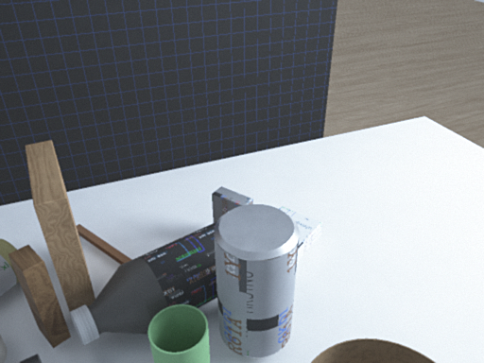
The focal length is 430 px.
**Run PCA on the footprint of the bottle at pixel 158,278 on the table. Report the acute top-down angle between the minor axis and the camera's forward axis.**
36 degrees

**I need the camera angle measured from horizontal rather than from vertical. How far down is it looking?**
33 degrees

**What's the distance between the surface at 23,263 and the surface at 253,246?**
18.3 cm

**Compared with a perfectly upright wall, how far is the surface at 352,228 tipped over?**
90 degrees

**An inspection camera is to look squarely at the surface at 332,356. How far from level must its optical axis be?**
1 degree

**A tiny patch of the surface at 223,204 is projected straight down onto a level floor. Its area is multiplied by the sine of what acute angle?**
1 degree

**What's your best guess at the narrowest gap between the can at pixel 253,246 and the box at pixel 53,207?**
11.4 cm

